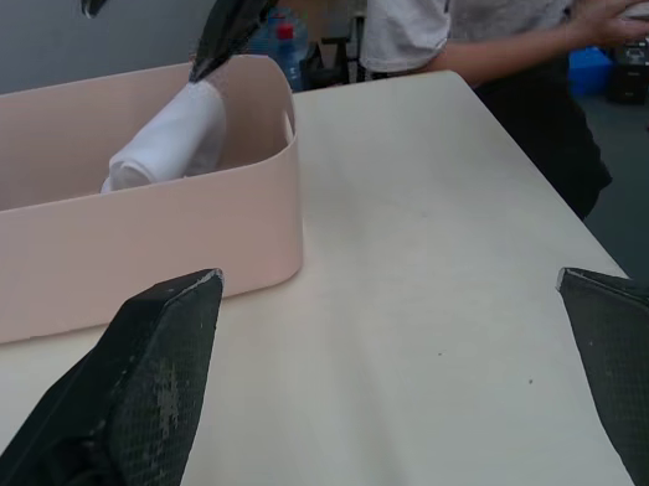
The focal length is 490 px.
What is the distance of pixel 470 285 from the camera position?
30.6cm

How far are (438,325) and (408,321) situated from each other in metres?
0.02

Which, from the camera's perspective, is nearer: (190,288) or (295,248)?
(190,288)

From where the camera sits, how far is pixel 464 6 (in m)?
0.74

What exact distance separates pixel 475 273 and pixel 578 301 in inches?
8.90

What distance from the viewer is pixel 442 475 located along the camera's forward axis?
0.22 m

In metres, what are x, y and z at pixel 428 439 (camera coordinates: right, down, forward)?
(0.050, 0.095, 0.234)

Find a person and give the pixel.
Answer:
[484,14]

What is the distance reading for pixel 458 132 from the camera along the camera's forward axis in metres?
0.46

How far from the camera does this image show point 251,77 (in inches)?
14.15

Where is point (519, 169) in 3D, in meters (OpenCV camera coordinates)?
(0.161, -0.061, 0.395)

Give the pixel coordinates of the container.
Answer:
[138,251]

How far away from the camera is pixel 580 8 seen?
0.77 metres

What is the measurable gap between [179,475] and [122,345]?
0.02 meters

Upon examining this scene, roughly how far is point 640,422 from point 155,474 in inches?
2.81

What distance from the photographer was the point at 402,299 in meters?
0.31

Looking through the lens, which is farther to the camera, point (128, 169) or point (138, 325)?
point (128, 169)

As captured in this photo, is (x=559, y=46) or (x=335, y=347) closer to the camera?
(x=335, y=347)

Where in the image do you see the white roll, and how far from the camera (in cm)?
(175, 139), 33.9 cm

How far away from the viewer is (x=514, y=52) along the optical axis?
74.5 centimetres
